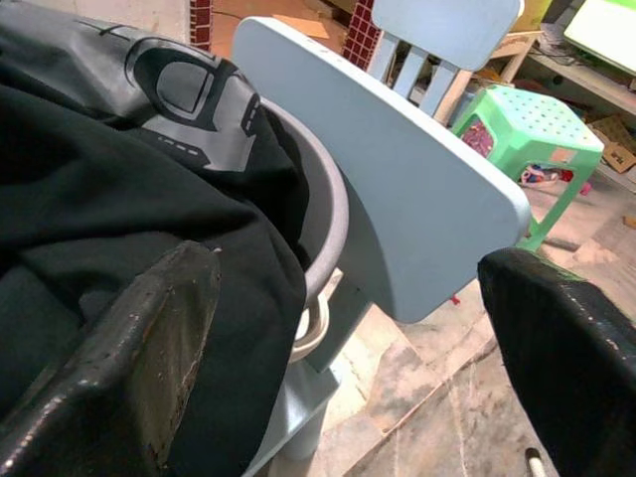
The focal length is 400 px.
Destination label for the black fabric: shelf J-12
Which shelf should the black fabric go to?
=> The black fabric should go to shelf J-12.
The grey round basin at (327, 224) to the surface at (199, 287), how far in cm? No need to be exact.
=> about 25 cm
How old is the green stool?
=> Can't tell from the photo.
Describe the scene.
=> Black and grey fabric hangs over the rim of a round grey container, next to light blue-grey plastic chairs. A green plastic stool stands in the background on a marble-patterned floor, with some clutter behind it. Two dark gripper fingers show at the lower left and right edges.
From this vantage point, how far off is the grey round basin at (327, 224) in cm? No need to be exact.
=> about 34 cm
